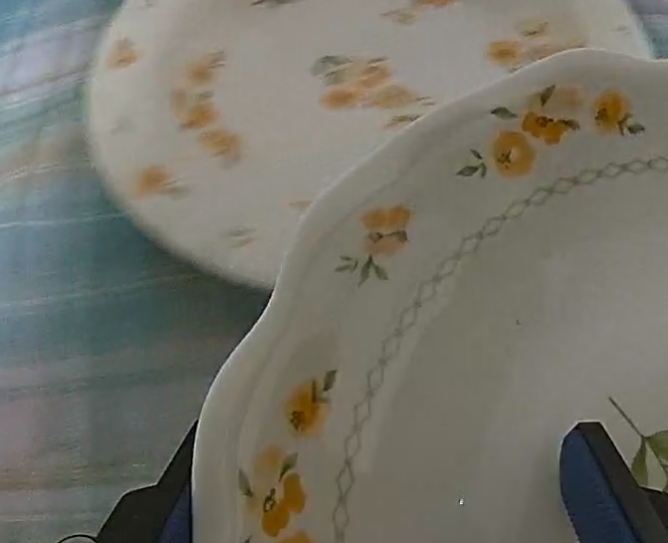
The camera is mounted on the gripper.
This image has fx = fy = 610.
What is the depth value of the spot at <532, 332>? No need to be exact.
Approximately 13 cm.
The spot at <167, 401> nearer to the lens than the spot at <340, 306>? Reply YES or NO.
NO.
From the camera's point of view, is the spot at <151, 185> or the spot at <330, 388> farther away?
The spot at <151, 185>.
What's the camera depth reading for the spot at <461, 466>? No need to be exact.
Approximately 12 cm.
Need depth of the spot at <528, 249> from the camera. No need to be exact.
Approximately 13 cm.
